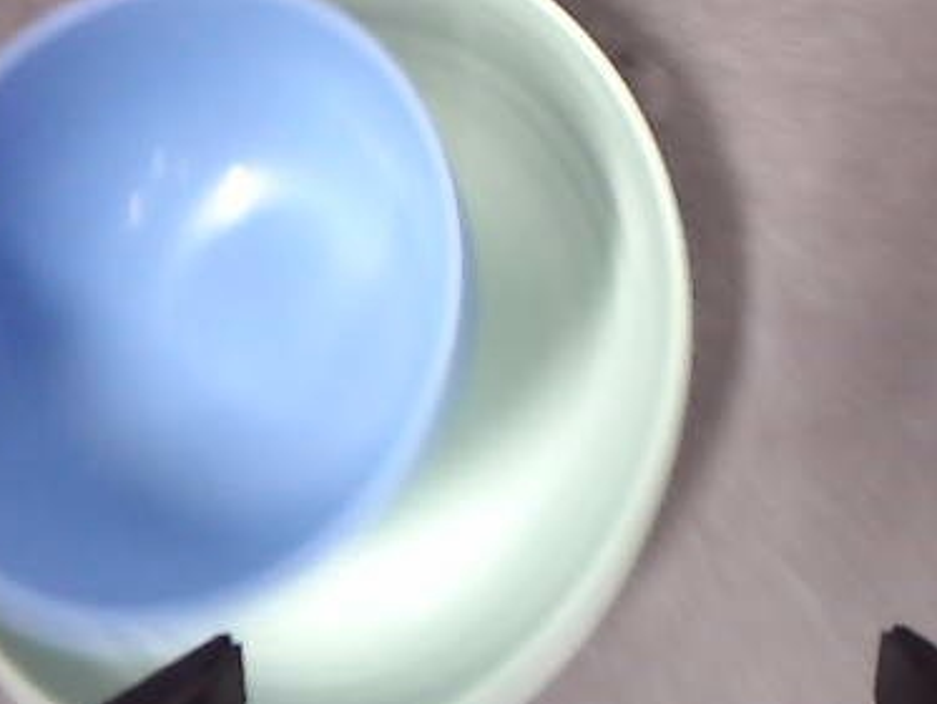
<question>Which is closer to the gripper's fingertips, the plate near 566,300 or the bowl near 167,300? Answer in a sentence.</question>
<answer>In the comparison of the plate near 566,300 and the bowl near 167,300, the gripper's nearest is the plate.</answer>
